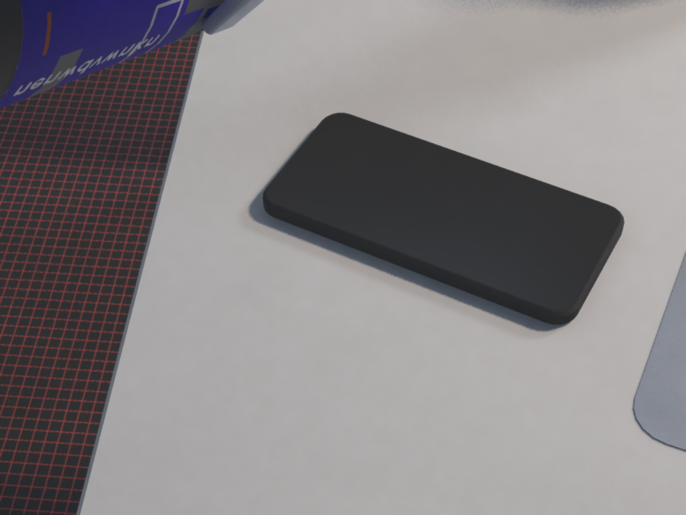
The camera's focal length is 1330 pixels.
the phone at x=447, y=216 depth estimate = 596 mm
distance the phone at x=447, y=216 to the point at x=490, y=228 = 20 mm
further back: the point at x=21, y=34 or the point at x=454, y=182 = The point at x=454, y=182
camera-nearest of the point at x=133, y=28 and the point at x=663, y=219 = The point at x=133, y=28
the point at x=534, y=141 distance from viewpoint = 642 mm
straight-line distance the point at x=133, y=28 to the point at x=534, y=59 = 405 mm
